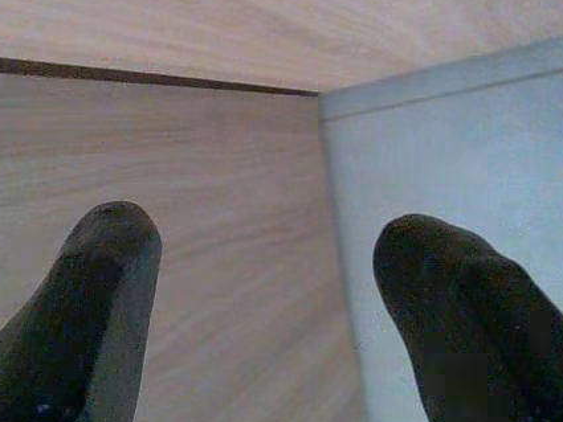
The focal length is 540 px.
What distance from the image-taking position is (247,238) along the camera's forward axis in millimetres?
512

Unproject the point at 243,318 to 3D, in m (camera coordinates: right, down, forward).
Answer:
(-0.036, 0.098, 0.491)

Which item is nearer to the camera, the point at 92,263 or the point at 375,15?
the point at 92,263

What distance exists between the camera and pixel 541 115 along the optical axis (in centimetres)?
61.6

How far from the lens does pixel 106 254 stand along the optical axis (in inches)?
2.93

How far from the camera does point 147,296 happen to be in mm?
92

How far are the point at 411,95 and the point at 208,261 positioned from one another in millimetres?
364

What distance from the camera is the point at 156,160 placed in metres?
0.403

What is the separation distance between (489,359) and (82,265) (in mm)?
54

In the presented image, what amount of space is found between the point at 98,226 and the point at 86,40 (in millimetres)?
225

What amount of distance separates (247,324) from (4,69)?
0.302m

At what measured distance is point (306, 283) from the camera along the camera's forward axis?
630 mm

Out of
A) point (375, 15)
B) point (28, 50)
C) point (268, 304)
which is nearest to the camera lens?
point (28, 50)

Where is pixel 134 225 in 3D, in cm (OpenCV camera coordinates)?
(-2.5, 0.2, 9.0)

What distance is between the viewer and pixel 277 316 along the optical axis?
55.2 centimetres

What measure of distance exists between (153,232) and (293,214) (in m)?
0.523

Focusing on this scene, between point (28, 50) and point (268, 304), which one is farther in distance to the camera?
point (268, 304)

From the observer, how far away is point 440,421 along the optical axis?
0.084m

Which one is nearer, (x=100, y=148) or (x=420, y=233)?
(x=420, y=233)

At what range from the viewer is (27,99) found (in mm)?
303

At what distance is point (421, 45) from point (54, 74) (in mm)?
314

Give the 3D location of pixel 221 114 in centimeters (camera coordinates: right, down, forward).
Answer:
(-5.5, -8.8, 48.8)

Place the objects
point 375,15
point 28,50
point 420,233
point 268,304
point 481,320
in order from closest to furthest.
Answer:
1. point 481,320
2. point 420,233
3. point 28,50
4. point 375,15
5. point 268,304
